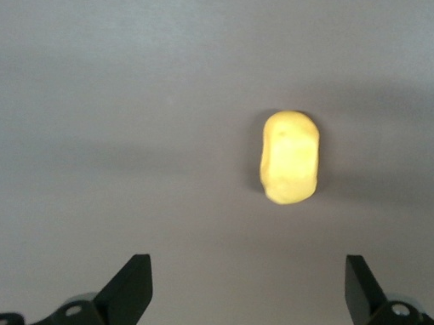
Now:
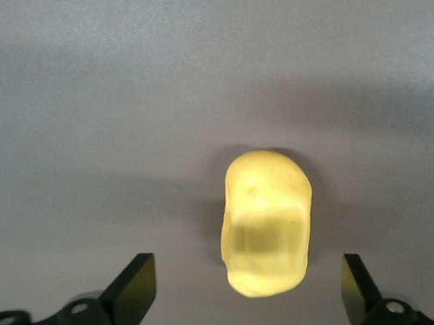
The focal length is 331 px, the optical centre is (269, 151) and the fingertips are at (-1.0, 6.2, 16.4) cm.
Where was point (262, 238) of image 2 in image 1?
[289, 161]
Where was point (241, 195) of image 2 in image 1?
[275, 136]
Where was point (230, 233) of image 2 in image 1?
[269, 162]
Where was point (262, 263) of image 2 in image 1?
[289, 178]
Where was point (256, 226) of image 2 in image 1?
[285, 154]
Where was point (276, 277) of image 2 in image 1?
[297, 188]
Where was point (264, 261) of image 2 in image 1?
[290, 177]
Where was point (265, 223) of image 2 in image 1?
[291, 152]
